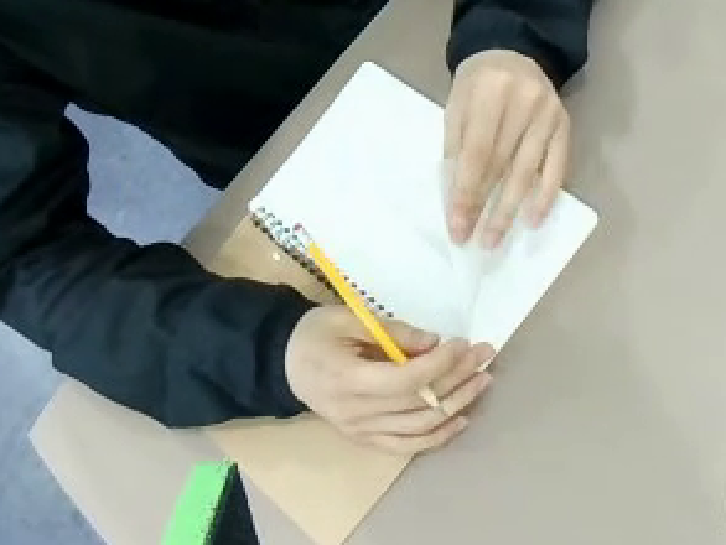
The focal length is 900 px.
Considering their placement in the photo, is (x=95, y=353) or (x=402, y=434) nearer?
(x=402, y=434)

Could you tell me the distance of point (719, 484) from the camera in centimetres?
50.1

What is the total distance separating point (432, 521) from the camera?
1.826ft

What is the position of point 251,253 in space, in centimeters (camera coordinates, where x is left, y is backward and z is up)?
(8.0, -64.1, 1.3)

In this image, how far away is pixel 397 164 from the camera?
619 millimetres

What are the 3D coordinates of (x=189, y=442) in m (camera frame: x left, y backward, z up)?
(0.124, -0.629, -0.122)

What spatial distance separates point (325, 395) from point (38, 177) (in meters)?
0.265

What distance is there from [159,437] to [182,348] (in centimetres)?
9.6

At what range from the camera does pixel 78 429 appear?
26.21 inches

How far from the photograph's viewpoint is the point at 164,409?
1.991 feet

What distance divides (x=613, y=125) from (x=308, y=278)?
232 millimetres

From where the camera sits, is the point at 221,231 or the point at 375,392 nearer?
the point at 375,392

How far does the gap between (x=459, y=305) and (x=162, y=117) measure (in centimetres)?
29.4

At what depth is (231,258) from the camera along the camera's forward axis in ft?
2.122

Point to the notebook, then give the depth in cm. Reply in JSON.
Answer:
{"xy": [325, 481], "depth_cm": 58.6}

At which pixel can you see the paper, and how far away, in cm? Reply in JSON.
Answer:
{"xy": [377, 167], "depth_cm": 62.3}

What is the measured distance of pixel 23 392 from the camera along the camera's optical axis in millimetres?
1746

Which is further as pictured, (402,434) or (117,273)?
(117,273)

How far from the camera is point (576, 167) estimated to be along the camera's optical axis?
57.7cm
